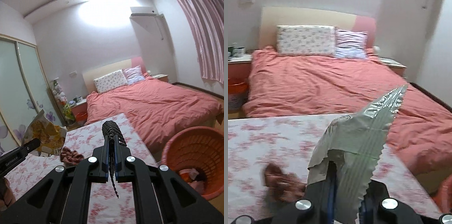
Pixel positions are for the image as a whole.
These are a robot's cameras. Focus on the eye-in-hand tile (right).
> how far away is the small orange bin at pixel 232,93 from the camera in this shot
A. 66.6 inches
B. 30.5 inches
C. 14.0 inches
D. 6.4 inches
A. 66.6 inches
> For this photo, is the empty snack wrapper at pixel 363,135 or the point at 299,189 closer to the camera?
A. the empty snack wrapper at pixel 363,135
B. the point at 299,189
A. the empty snack wrapper at pixel 363,135
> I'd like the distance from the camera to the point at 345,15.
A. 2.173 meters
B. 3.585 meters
A. 2.173 meters
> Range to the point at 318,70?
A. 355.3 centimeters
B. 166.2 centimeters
B. 166.2 centimeters
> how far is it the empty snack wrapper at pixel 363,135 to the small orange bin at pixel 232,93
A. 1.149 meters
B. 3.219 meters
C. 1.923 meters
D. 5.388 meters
C. 1.923 meters
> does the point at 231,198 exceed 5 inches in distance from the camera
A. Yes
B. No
A. Yes
